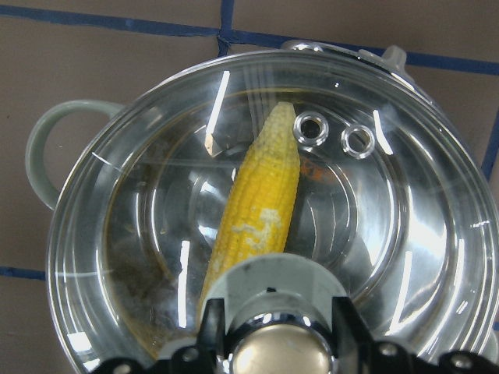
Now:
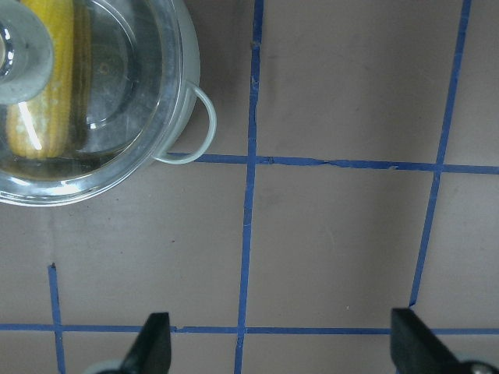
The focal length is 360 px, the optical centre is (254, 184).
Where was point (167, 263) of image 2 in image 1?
out of view
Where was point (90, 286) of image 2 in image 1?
out of view
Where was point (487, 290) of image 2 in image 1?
out of view
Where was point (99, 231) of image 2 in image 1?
out of view
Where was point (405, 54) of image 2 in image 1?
out of view
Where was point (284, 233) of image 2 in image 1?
out of view
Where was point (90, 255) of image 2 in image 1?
out of view
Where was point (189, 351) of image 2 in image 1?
out of view
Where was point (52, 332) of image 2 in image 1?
out of view
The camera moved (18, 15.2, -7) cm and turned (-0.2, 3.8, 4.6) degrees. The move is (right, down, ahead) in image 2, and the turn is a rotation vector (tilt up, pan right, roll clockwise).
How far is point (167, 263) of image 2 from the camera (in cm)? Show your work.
Match in image 1: out of view, so can't triangulate
Depth ≈ 47.0 cm
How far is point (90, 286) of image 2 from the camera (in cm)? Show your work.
Match in image 1: out of view, so can't triangulate
Depth ≈ 47.3 cm
